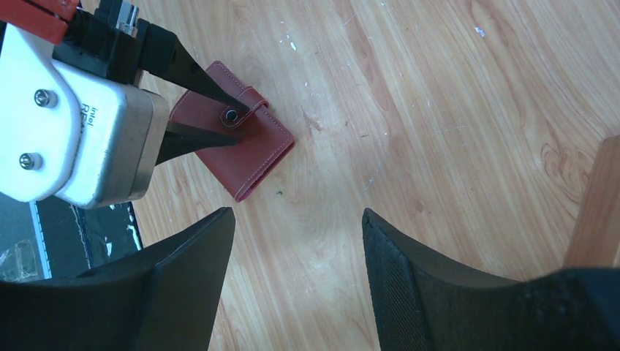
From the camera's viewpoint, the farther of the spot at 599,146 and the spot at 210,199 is the spot at 210,199.
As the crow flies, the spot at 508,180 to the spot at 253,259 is 8 inches.
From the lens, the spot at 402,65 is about 10 inches away.
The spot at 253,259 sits 11 inches from the camera.
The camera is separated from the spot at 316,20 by 11 inches.
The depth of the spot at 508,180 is 9 inches.
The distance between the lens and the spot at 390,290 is 4 inches.
